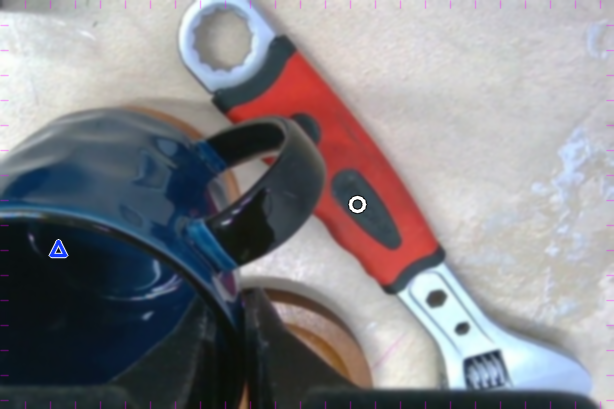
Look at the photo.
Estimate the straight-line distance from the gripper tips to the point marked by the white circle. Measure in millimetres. The gap is 70 mm.
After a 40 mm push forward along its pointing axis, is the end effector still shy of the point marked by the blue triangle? no
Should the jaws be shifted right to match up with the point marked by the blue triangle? no
